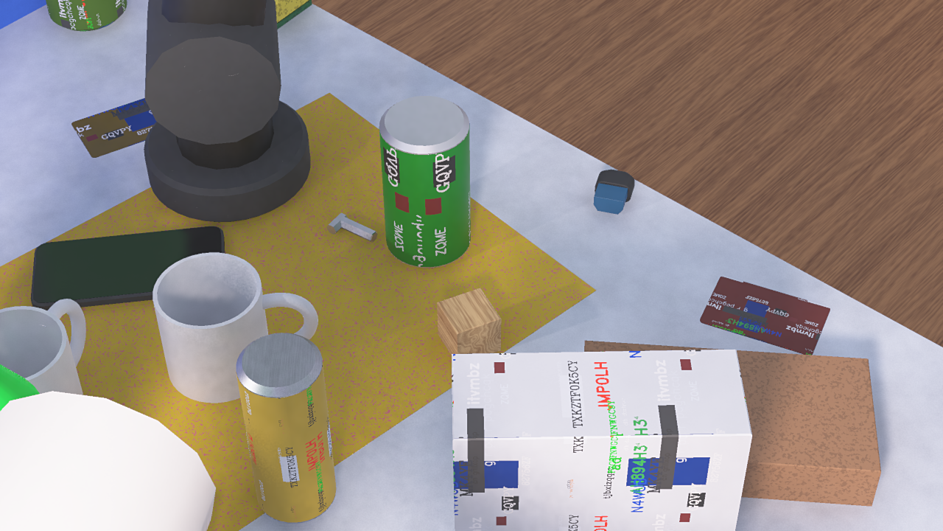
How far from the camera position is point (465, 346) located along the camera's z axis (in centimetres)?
113.2

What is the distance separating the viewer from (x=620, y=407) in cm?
85.7

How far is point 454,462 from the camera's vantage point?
855 millimetres

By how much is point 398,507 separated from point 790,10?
1696 mm

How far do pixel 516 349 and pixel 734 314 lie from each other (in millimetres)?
166

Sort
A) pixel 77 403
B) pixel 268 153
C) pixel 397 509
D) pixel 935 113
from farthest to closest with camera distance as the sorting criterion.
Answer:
1. pixel 935 113
2. pixel 268 153
3. pixel 397 509
4. pixel 77 403

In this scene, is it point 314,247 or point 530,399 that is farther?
point 314,247

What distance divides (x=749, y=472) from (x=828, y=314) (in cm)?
19.0

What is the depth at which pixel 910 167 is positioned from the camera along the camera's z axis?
2.269 meters

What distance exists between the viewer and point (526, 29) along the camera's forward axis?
251.5 centimetres

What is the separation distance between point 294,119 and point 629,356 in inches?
19.69

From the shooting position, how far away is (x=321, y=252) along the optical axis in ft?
4.033

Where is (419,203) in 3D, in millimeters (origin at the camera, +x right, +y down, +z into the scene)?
(-38, -46, 1164)

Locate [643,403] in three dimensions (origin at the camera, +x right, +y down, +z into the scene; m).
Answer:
(0.094, 0.075, 0.859)

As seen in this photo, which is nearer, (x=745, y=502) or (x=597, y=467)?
(x=597, y=467)

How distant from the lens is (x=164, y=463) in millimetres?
569

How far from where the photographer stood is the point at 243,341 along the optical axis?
1089mm

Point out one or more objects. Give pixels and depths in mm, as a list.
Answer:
- mug (211,302): 1150 mm
- card (765,315): 1177 mm
